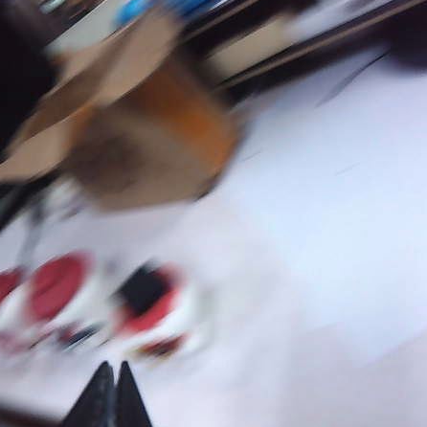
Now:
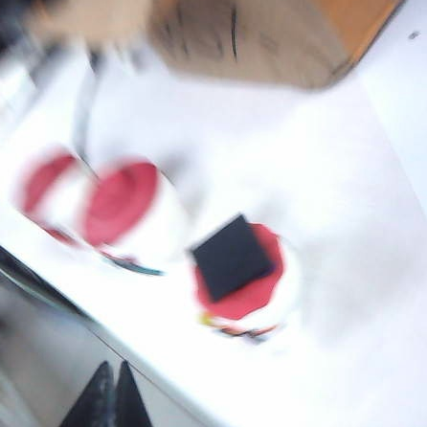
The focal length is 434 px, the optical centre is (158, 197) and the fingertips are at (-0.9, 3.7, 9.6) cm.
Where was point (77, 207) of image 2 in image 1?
[24, 301]
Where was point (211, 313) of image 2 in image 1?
[137, 331]
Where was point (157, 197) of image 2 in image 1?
[89, 271]
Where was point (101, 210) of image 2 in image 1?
[44, 286]
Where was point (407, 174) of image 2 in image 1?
[259, 233]
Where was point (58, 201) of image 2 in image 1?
[8, 308]
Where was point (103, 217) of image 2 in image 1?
[47, 289]
